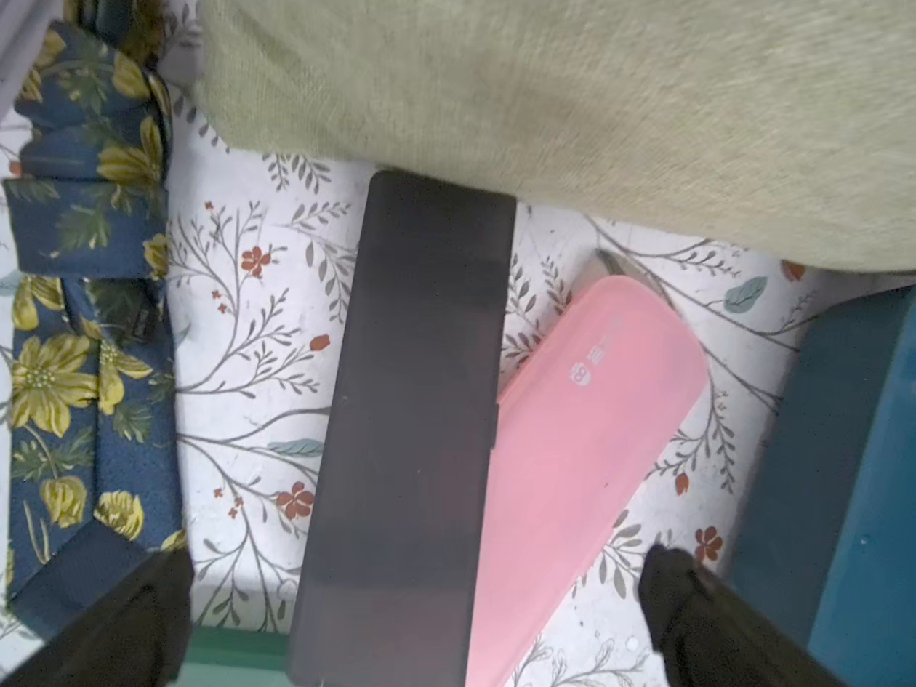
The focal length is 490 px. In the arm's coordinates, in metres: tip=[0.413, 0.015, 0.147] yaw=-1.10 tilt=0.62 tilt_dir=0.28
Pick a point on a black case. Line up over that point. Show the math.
Black case: at (409, 434)
Where the gripper would land: (397, 473)
Error right in the picture ~ 0.005 m
Error up in the picture ~ 0.014 m
Picture right, in the arm's axes = (cos(yaw), sin(yaw)) = (cos(-1.10), sin(-1.10)) = (0.454, -0.891)
Picture up, in the arm's axes = (-sin(yaw), cos(yaw)) = (0.891, 0.454)
Move = error right * picture right + error up * picture up = 0.005 * (0.454, -0.891) + 0.014 * (0.891, 0.454) = (0.015, 0.002) m
New position = tip + move = (0.413, 0.015) + (0.015, 0.002) = (0.428, 0.017) m
Distance to move = sqrt(0.015**2 + 0.002**2) = 0.015 m
Lined up already (within 0.02 m)? 0.015 < 0.02, so yes
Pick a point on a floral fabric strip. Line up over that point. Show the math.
Floral fabric strip: at (91, 321)
Where the gripper would land: (397, 473)
Error right in the picture ~ -0.121 m
Error up in the picture ~ 0.056 m
Picture right, in the arm's axes = (cos(yaw), sin(yaw)) = (cos(-1.10), sin(-1.10)) = (0.454, -0.891)
Picture up, in the arm's axes = (-sin(yaw), cos(yaw)) = (0.891, 0.454)
Move = error right * picture right + error up * picture up = -0.121 * (0.454, -0.891) + 0.056 * (0.891, 0.454) = (-0.005, 0.133) m
New position = tip + move = (0.413, 0.015) + (-0.005, 0.133) = (0.408, 0.148) m
Distance to move = sqrt((-0.005)**2 + 0.133**2) = 0.133 m
Lined up already (within 0.02 m)? 0.133 >= 0.02, so no
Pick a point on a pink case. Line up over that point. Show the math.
Pink case: at (584, 443)
Where the gripper would land: (397, 473)
Error right in the picture ~ 0.089 m
Error up in the picture ~ 0.007 m
Picture right, in the arm's axes = (cos(yaw), sin(yaw)) = (cos(-1.10), sin(-1.10)) = (0.454, -0.891)
Picture up, in the arm's axes = (-sin(yaw), cos(yaw)) = (0.891, 0.454)
Move = error right * picture right + error up * picture up = 0.089 * (0.454, -0.891) + 0.007 * (0.891, 0.454) = (0.047, -0.076) m
New position = tip + move = (0.413, 0.015) + (0.047, -0.076) = (0.460, -0.061) m
Distance to move = sqrt(0.047**2 + (-0.076)**2) = 0.089 m
Lined up already (within 0.02 m)? 0.089 >= 0.02, so no
